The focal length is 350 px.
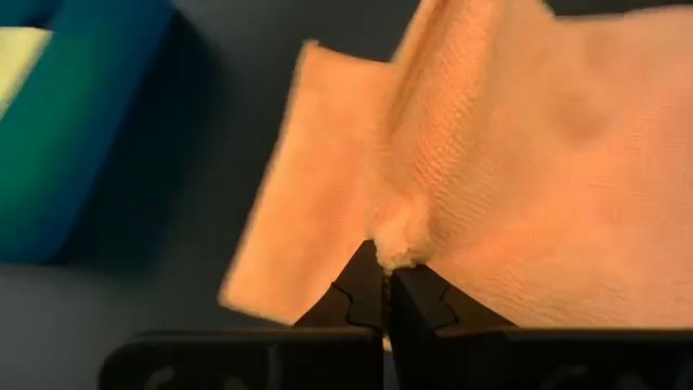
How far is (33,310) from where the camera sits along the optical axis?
0.700ft

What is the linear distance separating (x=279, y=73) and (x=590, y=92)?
186 mm

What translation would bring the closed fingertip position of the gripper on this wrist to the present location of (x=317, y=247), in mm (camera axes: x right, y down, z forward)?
(-26, 6, 70)

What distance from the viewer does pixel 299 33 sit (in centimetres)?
25.2

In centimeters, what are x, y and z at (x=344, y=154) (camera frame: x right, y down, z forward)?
(-0.2, -2.4, 19.4)

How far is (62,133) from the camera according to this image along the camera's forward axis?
223 millimetres

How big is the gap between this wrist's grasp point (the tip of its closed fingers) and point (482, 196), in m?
0.071

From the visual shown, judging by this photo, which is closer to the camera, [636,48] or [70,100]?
[636,48]

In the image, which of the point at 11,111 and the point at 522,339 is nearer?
the point at 522,339

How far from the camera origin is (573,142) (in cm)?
16.9

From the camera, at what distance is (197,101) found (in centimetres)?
25.1

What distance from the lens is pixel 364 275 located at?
8.0cm

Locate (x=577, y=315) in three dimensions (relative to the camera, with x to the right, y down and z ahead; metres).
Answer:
(0.094, 0.048, 0.142)

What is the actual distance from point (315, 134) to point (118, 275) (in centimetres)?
14.5

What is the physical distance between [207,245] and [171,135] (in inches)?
3.67

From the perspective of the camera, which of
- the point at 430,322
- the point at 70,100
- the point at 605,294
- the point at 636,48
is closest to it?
the point at 430,322

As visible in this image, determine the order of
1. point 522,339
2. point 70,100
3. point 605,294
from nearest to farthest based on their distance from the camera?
point 522,339 < point 605,294 < point 70,100

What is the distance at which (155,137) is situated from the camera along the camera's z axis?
0.811 ft

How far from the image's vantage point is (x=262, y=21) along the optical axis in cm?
26.9

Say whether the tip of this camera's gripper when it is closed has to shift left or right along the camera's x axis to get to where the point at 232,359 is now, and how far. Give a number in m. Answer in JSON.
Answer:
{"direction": "left", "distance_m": 0.022}

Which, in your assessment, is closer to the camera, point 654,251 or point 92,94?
point 654,251

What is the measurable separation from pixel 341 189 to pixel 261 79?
0.111m

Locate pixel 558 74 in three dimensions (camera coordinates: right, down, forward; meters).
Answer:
(0.108, -0.064, 0.179)

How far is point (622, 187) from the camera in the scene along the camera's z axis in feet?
0.516

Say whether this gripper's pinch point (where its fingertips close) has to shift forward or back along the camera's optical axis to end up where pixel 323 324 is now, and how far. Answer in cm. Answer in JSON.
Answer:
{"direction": "back", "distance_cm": 5.1}

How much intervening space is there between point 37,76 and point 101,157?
62mm

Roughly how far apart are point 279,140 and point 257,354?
19.2 centimetres
